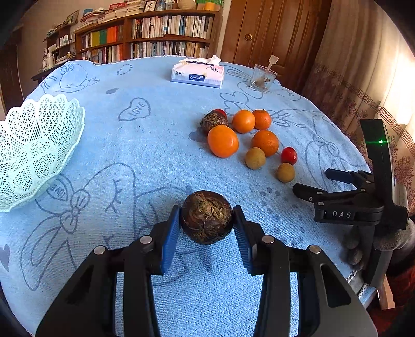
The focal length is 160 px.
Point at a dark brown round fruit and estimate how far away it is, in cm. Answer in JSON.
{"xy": [206, 217], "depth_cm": 10.5}
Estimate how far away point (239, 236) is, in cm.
9.7
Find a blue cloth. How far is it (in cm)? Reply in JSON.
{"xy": [145, 145], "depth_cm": 19.5}
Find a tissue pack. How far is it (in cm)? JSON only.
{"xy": [198, 74], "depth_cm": 33.0}
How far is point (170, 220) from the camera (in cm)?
9.8
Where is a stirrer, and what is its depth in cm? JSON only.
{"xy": [263, 76], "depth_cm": 37.8}
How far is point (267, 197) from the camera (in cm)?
17.2
